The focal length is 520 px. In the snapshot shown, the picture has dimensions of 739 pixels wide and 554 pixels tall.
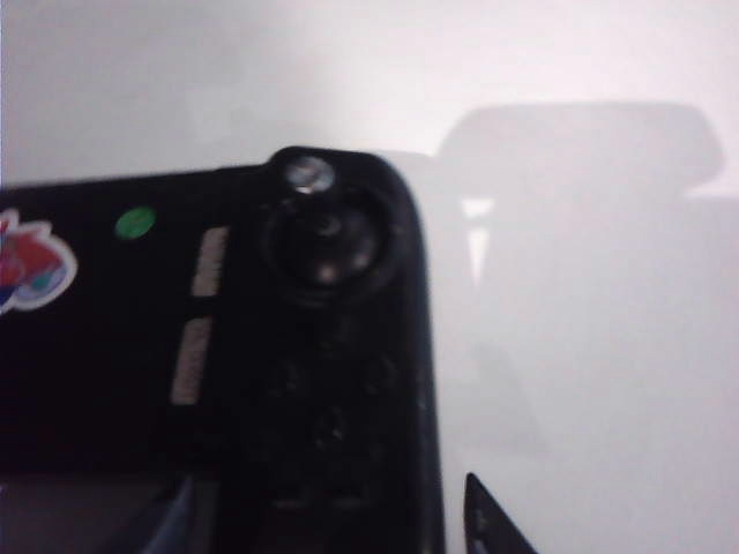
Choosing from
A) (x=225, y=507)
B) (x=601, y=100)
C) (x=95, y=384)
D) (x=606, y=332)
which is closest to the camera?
(x=225, y=507)

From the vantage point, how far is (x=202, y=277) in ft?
0.391

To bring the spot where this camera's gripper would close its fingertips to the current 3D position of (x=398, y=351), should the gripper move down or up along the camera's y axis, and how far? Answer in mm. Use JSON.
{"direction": "up", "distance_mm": 23}

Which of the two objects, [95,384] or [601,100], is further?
[601,100]

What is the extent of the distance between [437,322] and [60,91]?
17.6 cm

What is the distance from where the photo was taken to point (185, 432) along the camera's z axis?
9.9cm

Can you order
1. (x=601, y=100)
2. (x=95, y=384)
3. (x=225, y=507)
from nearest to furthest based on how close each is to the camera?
(x=225, y=507)
(x=95, y=384)
(x=601, y=100)

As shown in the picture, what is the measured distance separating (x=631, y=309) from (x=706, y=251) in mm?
29

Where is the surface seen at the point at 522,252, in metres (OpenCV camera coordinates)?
(0.042, -0.007, 0.151)

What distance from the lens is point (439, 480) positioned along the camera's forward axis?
0.086 meters

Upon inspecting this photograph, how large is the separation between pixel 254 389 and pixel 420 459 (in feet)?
0.109

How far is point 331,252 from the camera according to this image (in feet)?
0.349

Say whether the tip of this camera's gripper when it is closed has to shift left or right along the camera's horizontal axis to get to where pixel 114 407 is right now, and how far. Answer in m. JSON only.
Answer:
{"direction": "left", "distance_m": 0.044}

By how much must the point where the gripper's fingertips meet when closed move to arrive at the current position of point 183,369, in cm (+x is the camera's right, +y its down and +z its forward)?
(-3.0, -1.8, 1.1)

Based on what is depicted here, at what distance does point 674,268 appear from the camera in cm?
14.3

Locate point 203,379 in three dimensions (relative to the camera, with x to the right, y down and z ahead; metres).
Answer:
(-0.034, 0.020, 0.103)

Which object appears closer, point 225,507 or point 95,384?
point 225,507

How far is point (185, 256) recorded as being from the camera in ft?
0.404

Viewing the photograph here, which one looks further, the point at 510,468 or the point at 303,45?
the point at 303,45

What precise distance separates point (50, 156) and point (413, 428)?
17.5cm

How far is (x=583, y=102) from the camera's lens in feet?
0.572

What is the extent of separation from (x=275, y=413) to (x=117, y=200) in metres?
0.081

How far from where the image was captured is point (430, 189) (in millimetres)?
165

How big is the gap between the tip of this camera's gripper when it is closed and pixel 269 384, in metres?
0.020

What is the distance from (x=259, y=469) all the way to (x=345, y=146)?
11.7 cm

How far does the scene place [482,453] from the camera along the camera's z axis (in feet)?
0.415

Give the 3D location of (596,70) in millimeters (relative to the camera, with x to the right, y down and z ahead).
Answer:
(75, -70, 180)
